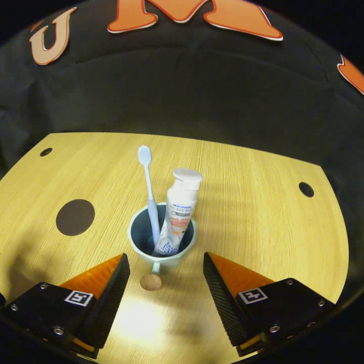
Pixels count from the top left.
Behind the surface at x=293, y=211, at a greater camera distance, sits the surface at x=185, y=140, by 18.7 cm.
Between the pale cup seen at x=161, y=260 and the surface at x=279, y=240, the one more in the foreground is the pale cup seen at x=161, y=260.
The surface at x=253, y=166 sits 41.7 cm from the camera.
The estimated depth of the surface at x=215, y=117 from the camera is 41.1 cm.
Straight-line distance, the surface at x=244, y=139 to the pale cup seen at x=161, y=260: 43.3 cm.
